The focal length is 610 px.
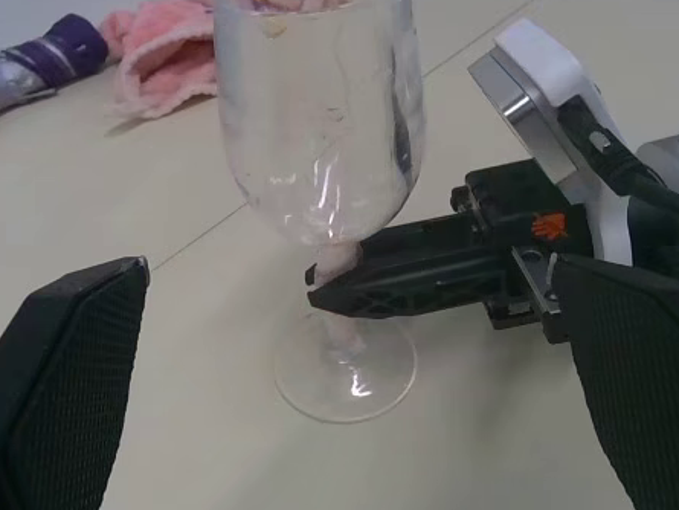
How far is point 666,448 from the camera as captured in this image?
0.250 feet

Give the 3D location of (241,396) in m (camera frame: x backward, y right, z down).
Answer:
(-0.274, -0.045, 0.064)

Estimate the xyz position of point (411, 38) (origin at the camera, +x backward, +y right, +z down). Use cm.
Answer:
(-17.2, 2.1, -6.2)

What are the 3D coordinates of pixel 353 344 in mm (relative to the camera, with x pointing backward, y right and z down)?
(-288, 6, 42)

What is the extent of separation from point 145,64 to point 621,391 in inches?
19.82

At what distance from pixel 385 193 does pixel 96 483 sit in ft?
0.43

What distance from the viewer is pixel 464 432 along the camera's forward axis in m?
0.26

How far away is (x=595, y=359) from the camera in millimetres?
93

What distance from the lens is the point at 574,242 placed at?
21.8cm

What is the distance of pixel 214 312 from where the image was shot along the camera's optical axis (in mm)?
314

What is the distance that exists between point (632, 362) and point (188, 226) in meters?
0.32

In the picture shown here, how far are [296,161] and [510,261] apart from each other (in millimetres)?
94

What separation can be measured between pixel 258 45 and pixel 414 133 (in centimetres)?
5.6

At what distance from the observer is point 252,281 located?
1.085 feet

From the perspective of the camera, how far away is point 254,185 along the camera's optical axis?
0.19m

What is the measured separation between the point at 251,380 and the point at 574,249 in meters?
0.15

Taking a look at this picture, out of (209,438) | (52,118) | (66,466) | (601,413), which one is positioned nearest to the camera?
(66,466)

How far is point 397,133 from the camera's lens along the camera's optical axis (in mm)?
180

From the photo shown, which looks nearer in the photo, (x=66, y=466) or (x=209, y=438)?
(x=66, y=466)

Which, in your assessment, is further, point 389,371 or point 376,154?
point 389,371

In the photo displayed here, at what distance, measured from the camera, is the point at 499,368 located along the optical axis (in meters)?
0.28

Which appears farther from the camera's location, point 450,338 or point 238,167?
point 450,338

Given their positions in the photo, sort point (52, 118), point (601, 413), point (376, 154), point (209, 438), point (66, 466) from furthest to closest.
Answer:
point (52, 118) > point (209, 438) > point (376, 154) > point (601, 413) > point (66, 466)
